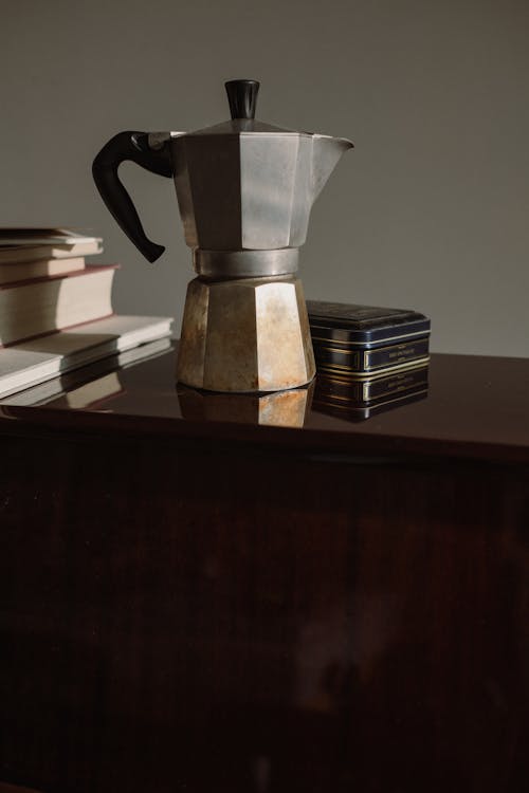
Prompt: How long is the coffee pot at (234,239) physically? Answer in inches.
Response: ~8.4 in.

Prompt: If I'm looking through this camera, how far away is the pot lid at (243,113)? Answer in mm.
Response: ~857 mm.

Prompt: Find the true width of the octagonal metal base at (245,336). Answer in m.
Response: ~0.089 m.

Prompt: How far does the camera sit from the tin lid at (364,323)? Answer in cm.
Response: ~87.7 cm.

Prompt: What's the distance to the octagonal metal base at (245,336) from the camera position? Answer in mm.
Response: ~843 mm.

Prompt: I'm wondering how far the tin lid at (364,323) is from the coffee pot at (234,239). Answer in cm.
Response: ~11.2 cm.

